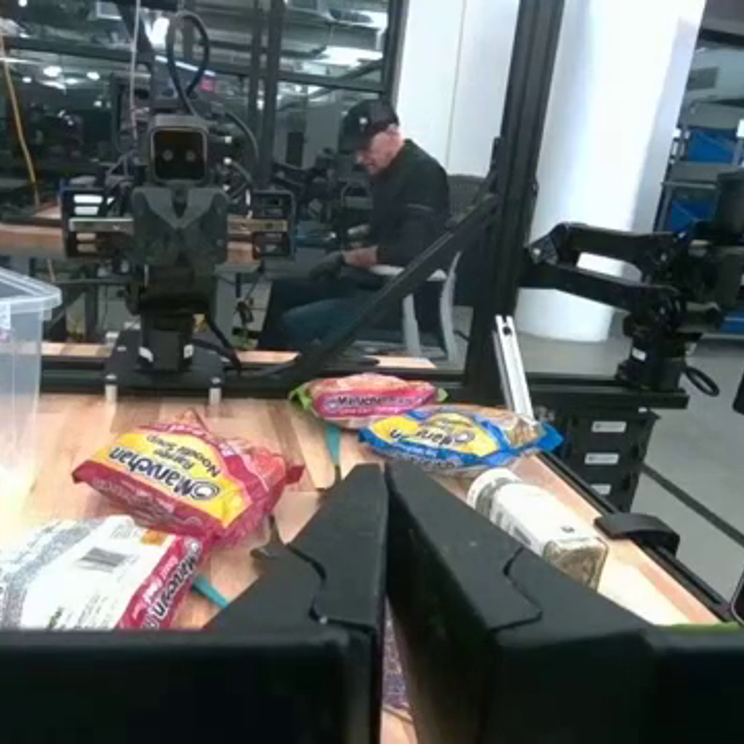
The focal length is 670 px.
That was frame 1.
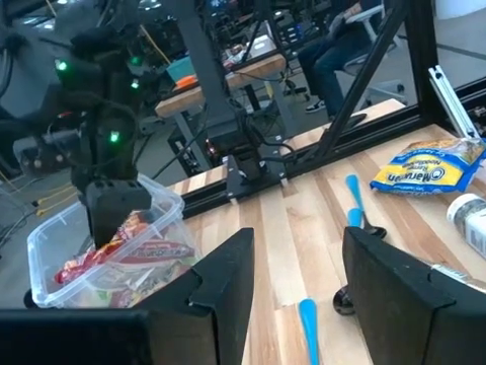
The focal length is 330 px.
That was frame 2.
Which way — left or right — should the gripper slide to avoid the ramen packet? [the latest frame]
left
